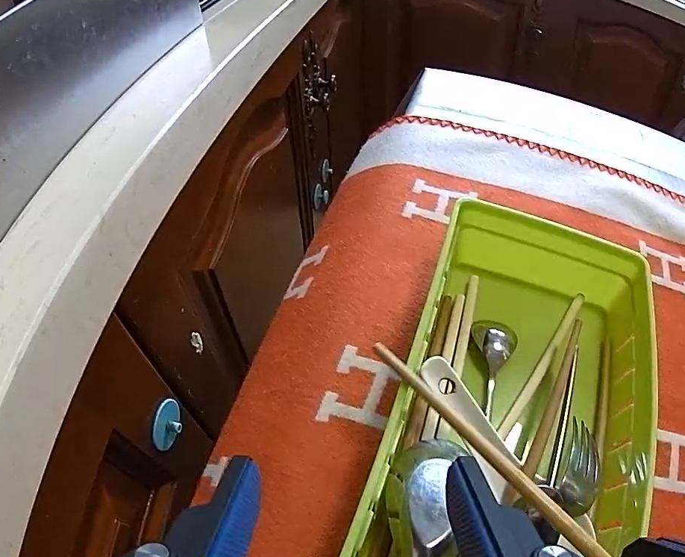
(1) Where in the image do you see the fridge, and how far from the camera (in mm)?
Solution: Not in the image.
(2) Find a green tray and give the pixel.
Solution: [557, 234]
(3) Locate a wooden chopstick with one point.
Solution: [476, 437]
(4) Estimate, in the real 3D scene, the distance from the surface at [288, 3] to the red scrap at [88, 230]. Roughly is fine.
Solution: Not visible.
